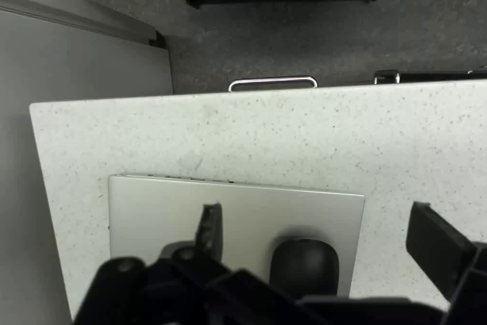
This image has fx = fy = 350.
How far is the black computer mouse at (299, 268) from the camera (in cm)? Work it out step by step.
True size: about 6.2 cm
Edge pixels: (270, 268), (339, 268)
Apparent size = 339 - 270 = 69 px
Depth = focal length * true size / apparent size = 350 * 6.2 / 69 = 31.4 cm
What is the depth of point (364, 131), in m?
0.319
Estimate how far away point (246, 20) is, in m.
1.121
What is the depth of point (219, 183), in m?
0.336
